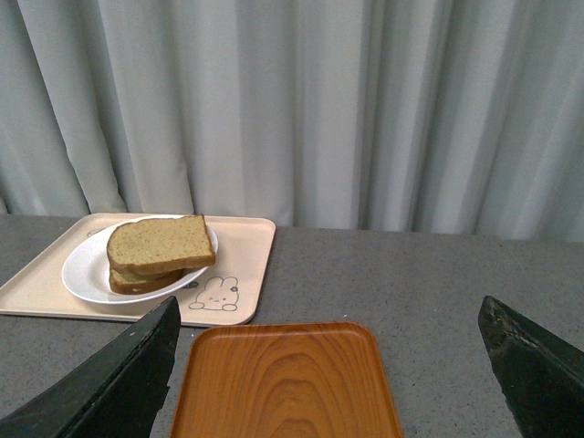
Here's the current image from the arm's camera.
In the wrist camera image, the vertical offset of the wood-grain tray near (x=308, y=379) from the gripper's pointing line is 28 centimeters down.
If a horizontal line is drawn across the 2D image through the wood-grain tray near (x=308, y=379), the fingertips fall above it.
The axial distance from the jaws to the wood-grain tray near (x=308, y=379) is 18 centimeters.
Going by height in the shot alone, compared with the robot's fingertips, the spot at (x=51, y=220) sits higher.
